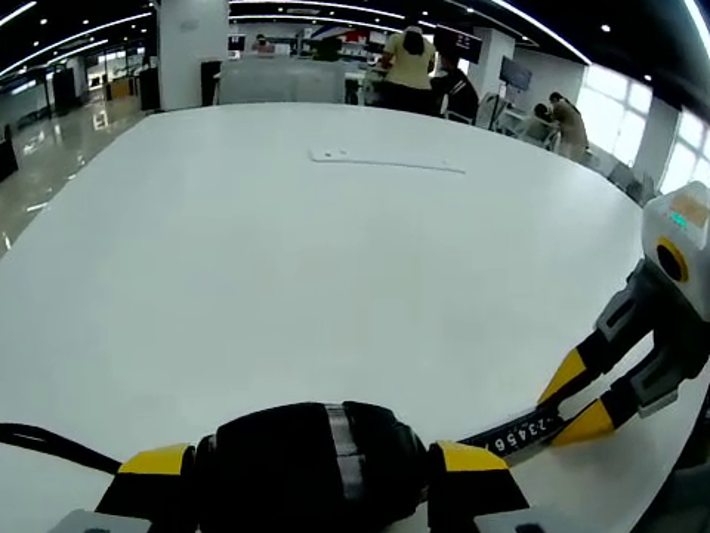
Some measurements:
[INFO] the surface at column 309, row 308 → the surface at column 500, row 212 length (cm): 35.7
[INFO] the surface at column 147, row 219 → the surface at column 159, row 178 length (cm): 13.0
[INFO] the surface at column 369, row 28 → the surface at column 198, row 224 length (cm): 683.6
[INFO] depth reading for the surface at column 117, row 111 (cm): 378.5
